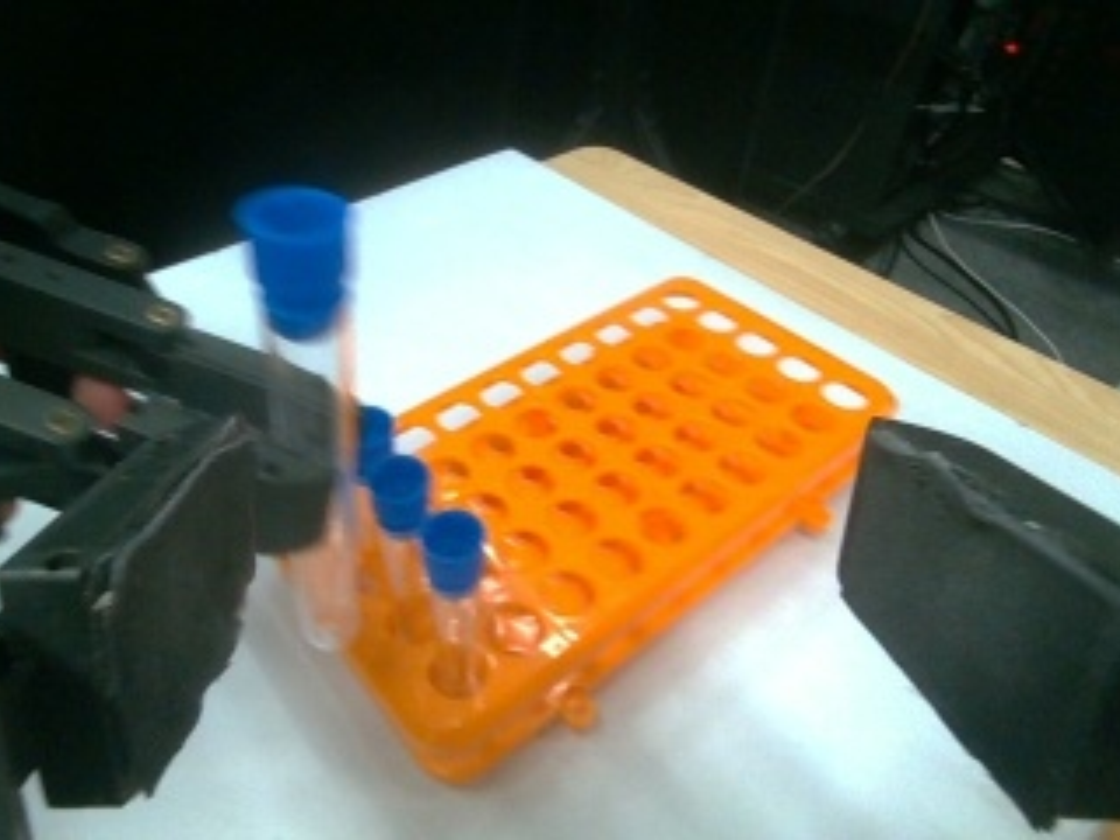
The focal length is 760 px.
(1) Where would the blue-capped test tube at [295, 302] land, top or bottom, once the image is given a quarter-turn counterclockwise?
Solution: Bottom
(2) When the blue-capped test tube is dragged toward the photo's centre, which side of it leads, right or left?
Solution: Right
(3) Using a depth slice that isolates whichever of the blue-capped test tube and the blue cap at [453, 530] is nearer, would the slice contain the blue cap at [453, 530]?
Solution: No
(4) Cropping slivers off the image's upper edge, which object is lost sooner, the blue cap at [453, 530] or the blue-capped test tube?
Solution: The blue-capped test tube
